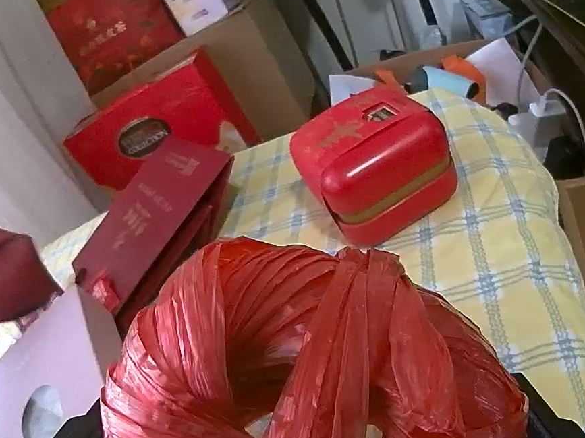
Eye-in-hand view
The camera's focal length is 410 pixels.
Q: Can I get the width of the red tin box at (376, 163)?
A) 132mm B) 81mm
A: B
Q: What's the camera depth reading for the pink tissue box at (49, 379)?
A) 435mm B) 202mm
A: B
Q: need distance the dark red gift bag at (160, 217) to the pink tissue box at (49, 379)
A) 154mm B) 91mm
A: A
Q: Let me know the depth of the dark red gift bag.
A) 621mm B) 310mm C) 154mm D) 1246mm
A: B
